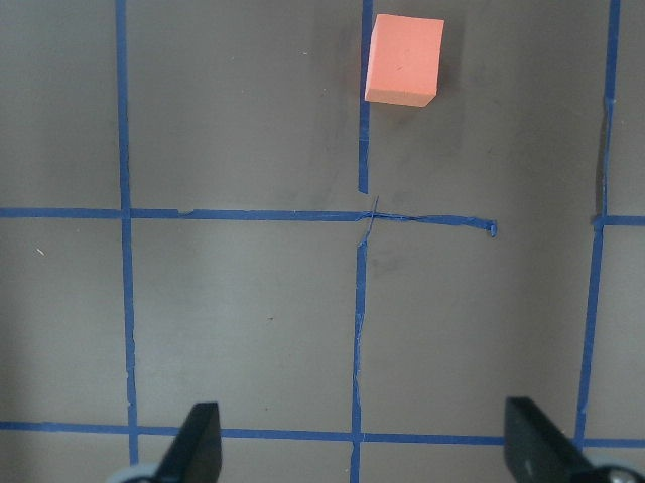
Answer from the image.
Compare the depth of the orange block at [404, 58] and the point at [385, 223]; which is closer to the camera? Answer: The orange block at [404, 58]
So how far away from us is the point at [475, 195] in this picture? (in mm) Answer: Roughly 471 mm
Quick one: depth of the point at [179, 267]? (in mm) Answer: Roughly 491 mm
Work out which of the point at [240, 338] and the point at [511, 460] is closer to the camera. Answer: The point at [511, 460]
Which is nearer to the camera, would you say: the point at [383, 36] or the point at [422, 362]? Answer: The point at [383, 36]
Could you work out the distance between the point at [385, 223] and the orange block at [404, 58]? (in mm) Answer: Roughly 159 mm
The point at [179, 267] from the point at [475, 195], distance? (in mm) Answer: Roughly 313 mm
